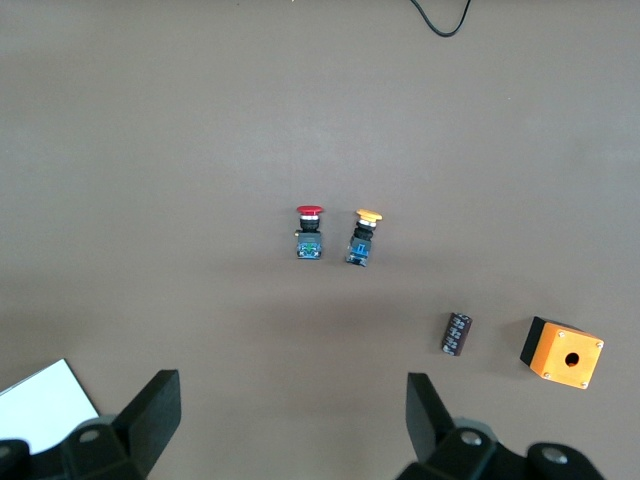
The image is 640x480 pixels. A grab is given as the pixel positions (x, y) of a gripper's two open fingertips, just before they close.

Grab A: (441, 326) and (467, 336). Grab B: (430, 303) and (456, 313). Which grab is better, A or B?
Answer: A

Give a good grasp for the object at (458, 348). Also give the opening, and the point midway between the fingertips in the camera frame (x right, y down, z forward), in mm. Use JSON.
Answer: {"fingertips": [[439, 326], [469, 333]], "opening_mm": 50, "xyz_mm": [210, 140, 612]}

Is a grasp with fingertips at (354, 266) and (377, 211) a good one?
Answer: Yes

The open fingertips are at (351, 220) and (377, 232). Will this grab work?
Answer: Yes

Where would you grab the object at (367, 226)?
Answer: [[345, 232], [376, 241]]

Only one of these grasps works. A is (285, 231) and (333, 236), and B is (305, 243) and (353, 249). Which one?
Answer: A

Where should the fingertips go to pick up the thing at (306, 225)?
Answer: [[291, 231], [327, 231]]

